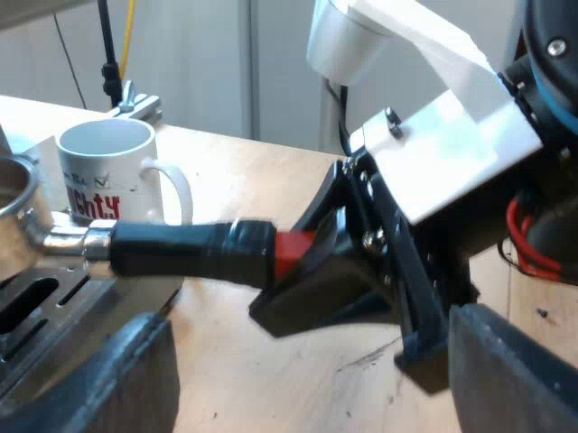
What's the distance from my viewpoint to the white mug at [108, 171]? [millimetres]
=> 448
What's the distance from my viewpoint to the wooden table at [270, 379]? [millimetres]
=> 378
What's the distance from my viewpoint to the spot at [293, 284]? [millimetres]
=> 222
